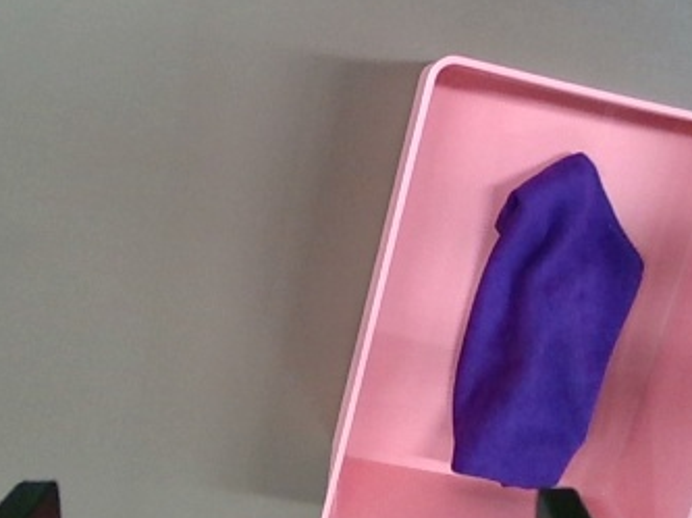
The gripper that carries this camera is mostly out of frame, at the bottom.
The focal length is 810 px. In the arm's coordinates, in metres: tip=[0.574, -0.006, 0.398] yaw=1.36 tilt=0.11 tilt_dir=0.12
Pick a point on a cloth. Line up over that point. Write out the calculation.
Cloth: pixel (547, 321)
Spot straight below the gripper: (316, 169)
Error right in the image ≈ 0.159 m
Error up in the image ≈ -0.107 m
Image right, in the arm's axes = (cos(yaw), sin(yaw)) = (cos(1.36), sin(1.36)) = (0.209, 0.978)
Image up, in the arm's axes = (-sin(yaw), cos(yaw)) = (-0.978, 0.209)
Move = error right · image right + error up · image up = 0.159 · (0.209, 0.978) + (-0.107) · (-0.978, 0.209) = (0.138, 0.133) m
New position = tip + move = (0.574, -0.006) + (0.138, 0.133) = (0.712, 0.127) m
Length of the move = √(0.138² + 0.133²) = 0.192 m
Lined up before the move (within 0.02 m)? 0.192 ≥ 0.02, so no
